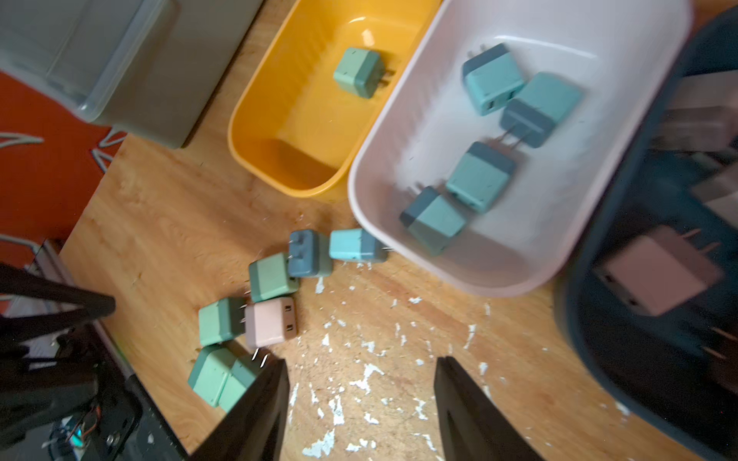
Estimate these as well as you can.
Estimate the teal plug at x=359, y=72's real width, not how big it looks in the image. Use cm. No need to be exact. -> Roughly 5 cm.
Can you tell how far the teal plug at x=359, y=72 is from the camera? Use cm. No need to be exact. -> 28 cm.
